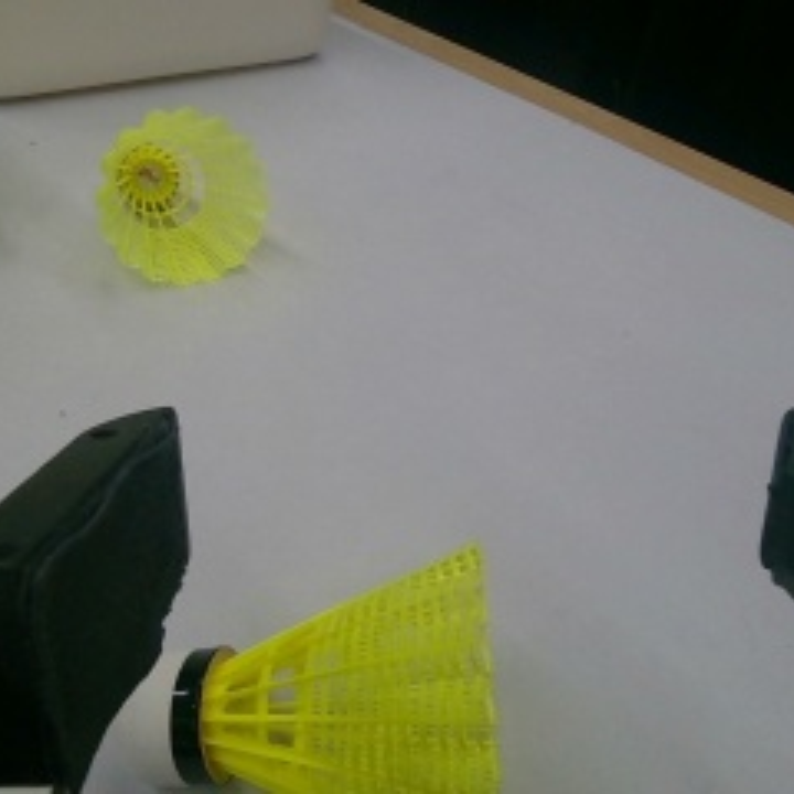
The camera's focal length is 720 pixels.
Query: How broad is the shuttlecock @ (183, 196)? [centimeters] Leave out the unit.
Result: 6.2
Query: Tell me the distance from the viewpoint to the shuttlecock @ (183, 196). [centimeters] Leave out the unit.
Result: 27.9
